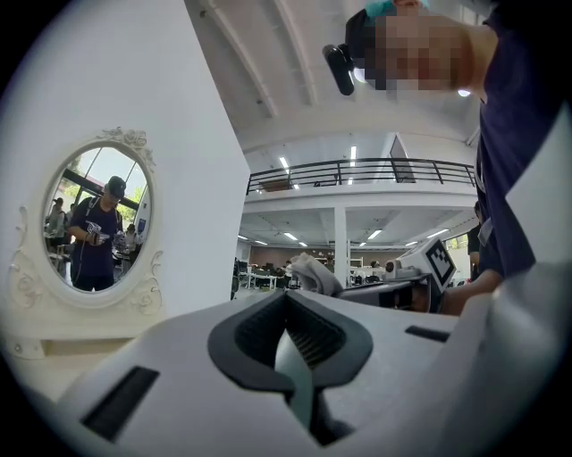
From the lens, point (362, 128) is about 2900 mm away.
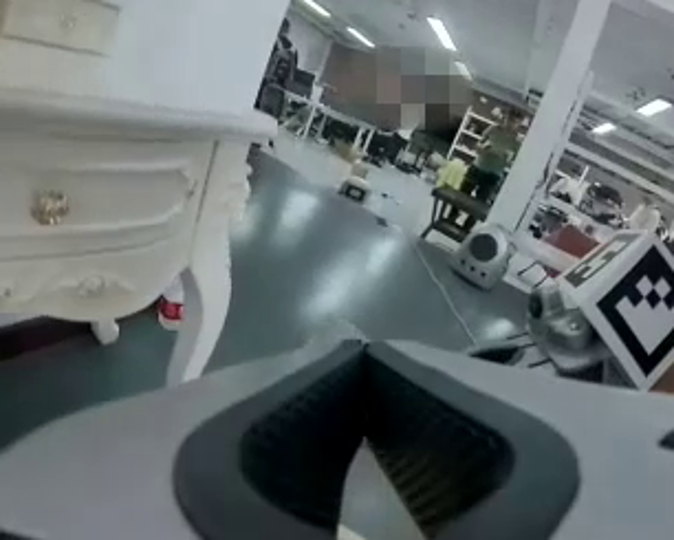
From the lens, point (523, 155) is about 1927 mm away.
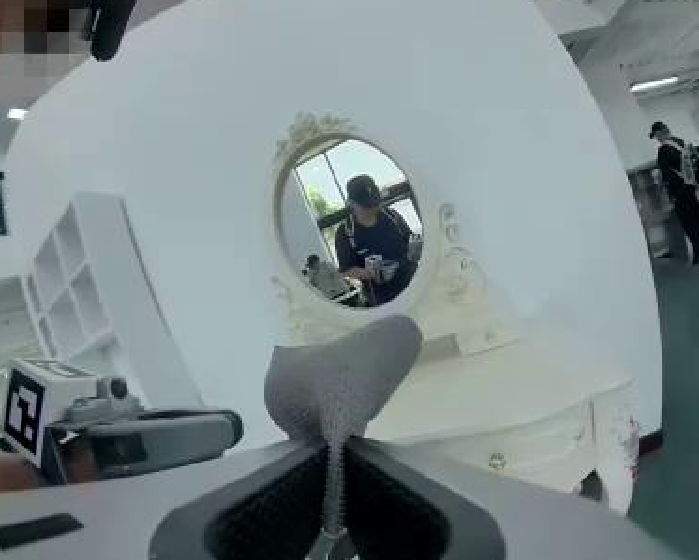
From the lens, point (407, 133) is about 770 mm away.
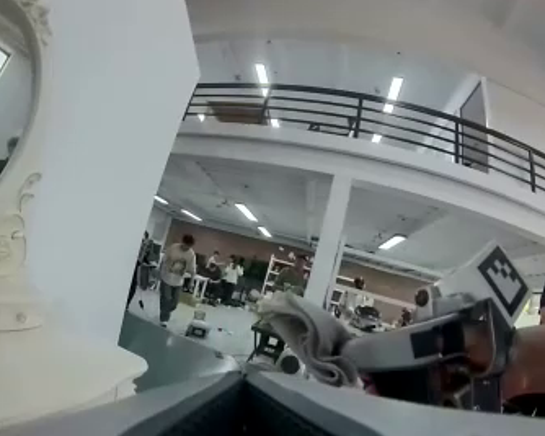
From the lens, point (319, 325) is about 180 mm away.
